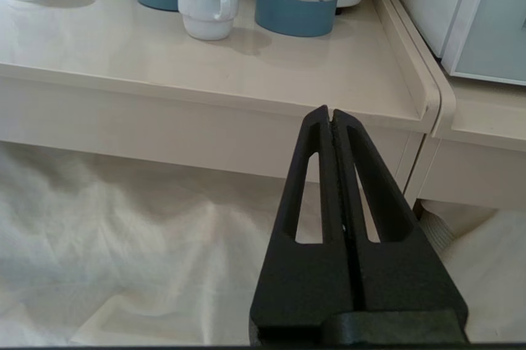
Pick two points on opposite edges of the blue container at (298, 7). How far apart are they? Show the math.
Physical size ≈ 11.2 cm
Endpoints: (256, 0), (334, 14)
Size in pixels = √((334 − 256)² + (14 − 0)²) = 79 px
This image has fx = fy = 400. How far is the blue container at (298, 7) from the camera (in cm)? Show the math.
Depth = focal length × physical size ÷ size in pixels = 400 × 11.2 ÷ 79 = 56.7 cm
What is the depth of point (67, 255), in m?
0.687
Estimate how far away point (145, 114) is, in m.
0.421
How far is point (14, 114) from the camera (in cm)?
43.3
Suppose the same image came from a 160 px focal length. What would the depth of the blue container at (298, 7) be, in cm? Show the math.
Depth = focal length × physical size ÷ size in pixels = 160 × 11.2 ÷ 79 = 22.7 cm
